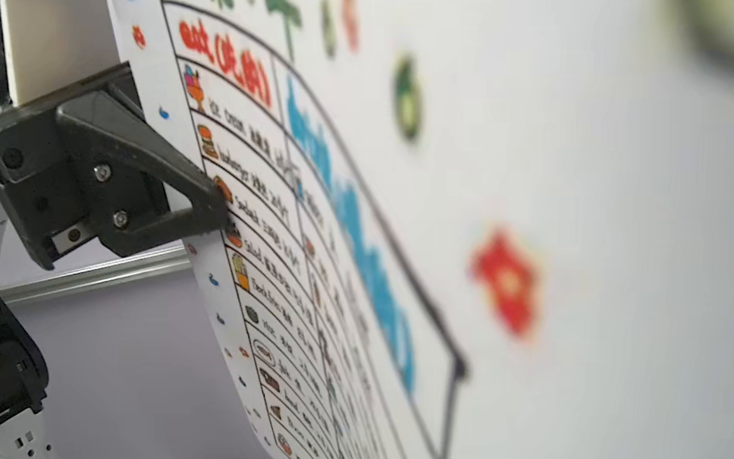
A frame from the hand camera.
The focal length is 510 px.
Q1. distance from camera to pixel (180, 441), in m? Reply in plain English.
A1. Approximately 0.764 metres.

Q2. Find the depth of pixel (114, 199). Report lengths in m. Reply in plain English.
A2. 0.209 metres, roughly.

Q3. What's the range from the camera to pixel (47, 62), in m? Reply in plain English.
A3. The camera is 0.201 metres from pixel (47, 62).

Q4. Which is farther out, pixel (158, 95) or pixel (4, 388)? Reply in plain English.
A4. pixel (4, 388)

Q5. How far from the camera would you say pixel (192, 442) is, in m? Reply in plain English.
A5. That's 0.766 metres.

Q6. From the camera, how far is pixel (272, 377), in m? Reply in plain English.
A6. That's 0.215 metres.

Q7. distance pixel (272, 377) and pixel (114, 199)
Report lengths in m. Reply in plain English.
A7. I'd say 0.100 metres.

